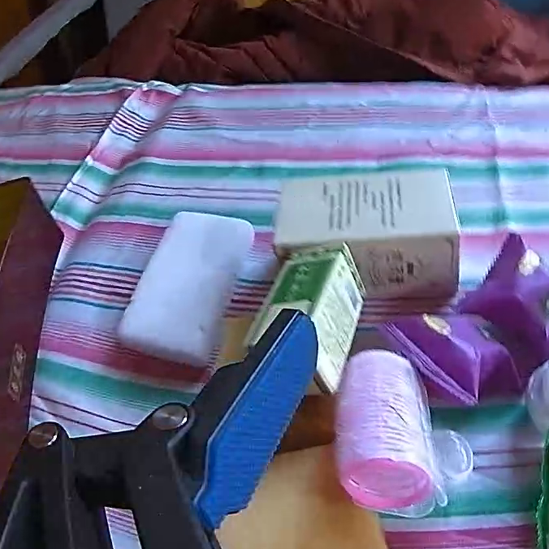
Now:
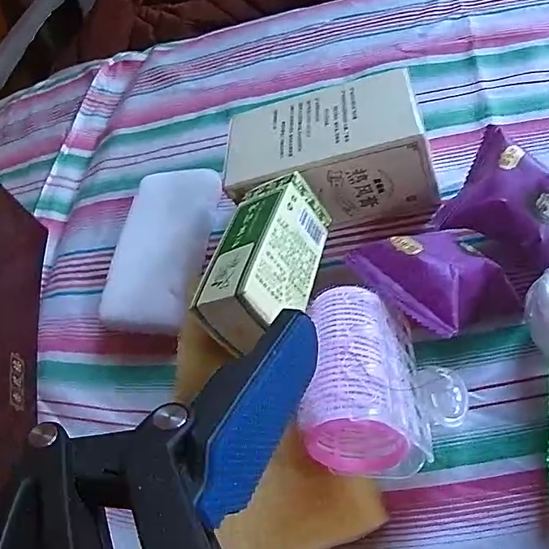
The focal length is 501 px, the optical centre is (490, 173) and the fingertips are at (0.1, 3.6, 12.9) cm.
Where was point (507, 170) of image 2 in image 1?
[524, 273]
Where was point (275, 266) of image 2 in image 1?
[327, 325]
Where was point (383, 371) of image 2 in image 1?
[417, 425]
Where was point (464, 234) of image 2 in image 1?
[479, 321]
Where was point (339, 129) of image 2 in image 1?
[386, 214]
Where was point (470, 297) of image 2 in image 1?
[486, 375]
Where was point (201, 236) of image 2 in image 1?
[230, 280]
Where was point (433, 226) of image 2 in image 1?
[453, 310]
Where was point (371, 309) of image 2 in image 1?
[404, 373]
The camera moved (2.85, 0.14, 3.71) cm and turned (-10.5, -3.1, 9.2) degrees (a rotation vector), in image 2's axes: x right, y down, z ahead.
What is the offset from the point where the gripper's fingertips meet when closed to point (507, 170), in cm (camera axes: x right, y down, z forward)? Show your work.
Same point in image 1: (524, 273)
Lens distortion: small
With the camera's turn undone = (524, 273) rotated by (10.5, 3.1, -9.2) degrees = (559, 172)
Parallax in x = 559 - 507 = 52 px
Pixels from centre = 559 - 490 = 69 px
Depth = (focal length * move right - pixels from centre * move ahead) / parallax = (501 * 2.85 - 69 * 3.71) / 52 = (1427.85 - 255.99) / 52 = 1171.86 / 52 = 22.5 cm
Right of the camera = (x - centre x) * depth / focal length = (507 - 490) * 22.5 / 501 = 0.8 cm
Down from the camera = (y - centre y) * depth / focal length = (170 - 173) * 22.5 / 501 = -0.1 cm
From the fingertips = (right, down, depth) - fingertips = (0.8, -0.1, 22.5) - (0.1, 3.6, 12.9) = (0.7, -3.7, 9.6) cm
Between the fingers? no
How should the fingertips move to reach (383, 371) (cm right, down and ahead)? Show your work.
Same point in image 1: (417, 425)
Lens distortion: large, but it mostly cancels out here
With the camera's turn undone = (417, 425) rotated by (10.5, 3.1, -9.2) degrees = (480, 324)
Parallax in x = 480 - 383 = 97 px
Pixels from centre = 480 - 490 = -10 px
Depth = (focal length * move right - pixels from centre * move ahead) / parallax = (501 * 2.85 - (-10) * 3.71) / 97 = (1427.85 - (-37.1)) / 97 = 1464.95 / 97 = 15.1 cm
Right of the camera ~ -3.5 cm
Down from the camera ~ 6.5 cm
From the fingertips = (right, down, depth) - fingertips = (-3.5, 6.5, 15.1) - (0.1, 3.6, 12.9) = (-3.6, 2.9, 2.2) cm
Between the fingers? no
